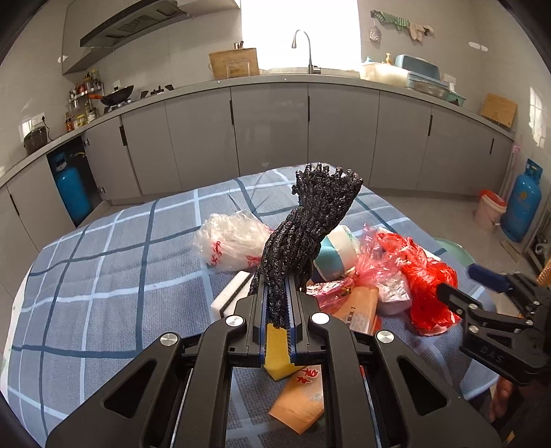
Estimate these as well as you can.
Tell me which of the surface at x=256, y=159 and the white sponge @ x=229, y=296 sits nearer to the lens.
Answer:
the white sponge @ x=229, y=296
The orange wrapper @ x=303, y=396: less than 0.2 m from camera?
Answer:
yes
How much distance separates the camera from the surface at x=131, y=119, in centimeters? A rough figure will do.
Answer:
106 cm
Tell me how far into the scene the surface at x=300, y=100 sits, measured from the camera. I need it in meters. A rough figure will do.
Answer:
1.02 m
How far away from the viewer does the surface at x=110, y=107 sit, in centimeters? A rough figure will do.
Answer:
114 cm
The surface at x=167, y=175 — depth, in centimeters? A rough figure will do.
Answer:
132 cm
